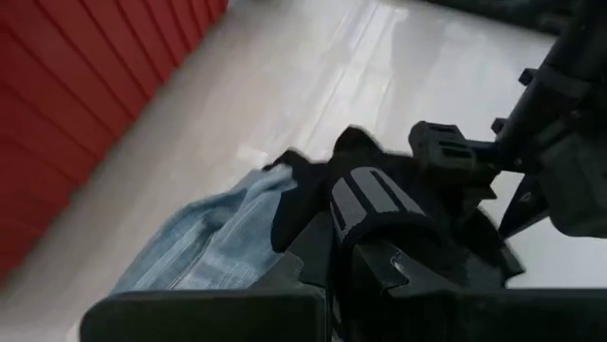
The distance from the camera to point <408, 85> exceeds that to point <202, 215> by 216 mm.
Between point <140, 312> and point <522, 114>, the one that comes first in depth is point <140, 312>.
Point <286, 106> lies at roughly 418 mm from the camera.
